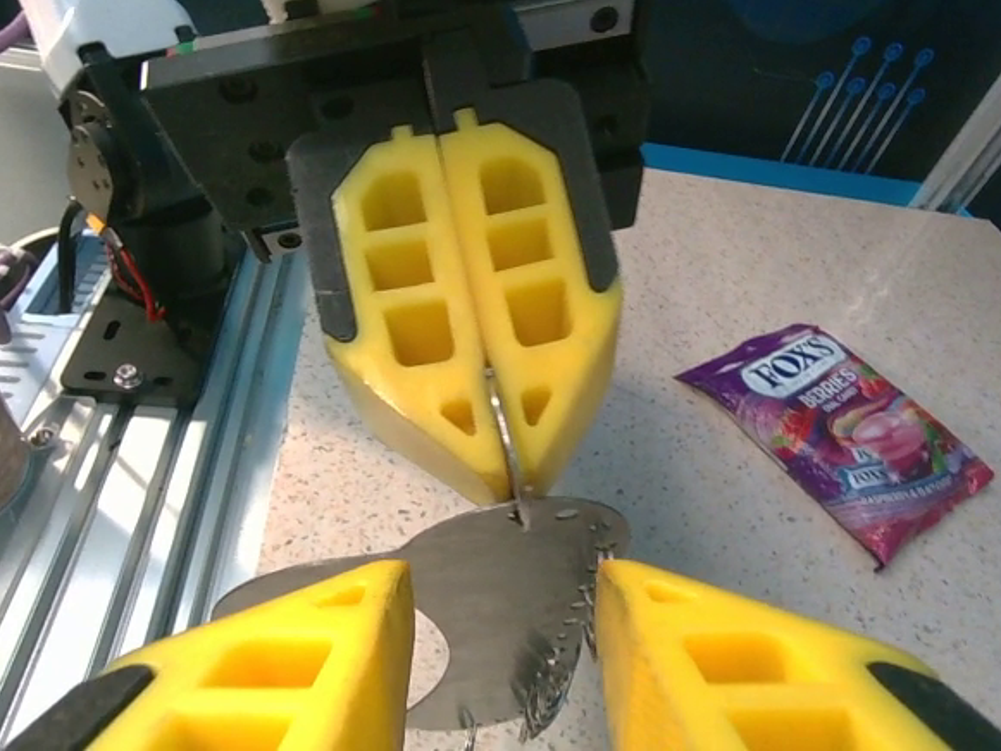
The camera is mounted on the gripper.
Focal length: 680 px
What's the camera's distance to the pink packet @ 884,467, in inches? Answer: 15.7
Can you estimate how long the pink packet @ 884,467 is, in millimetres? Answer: 162
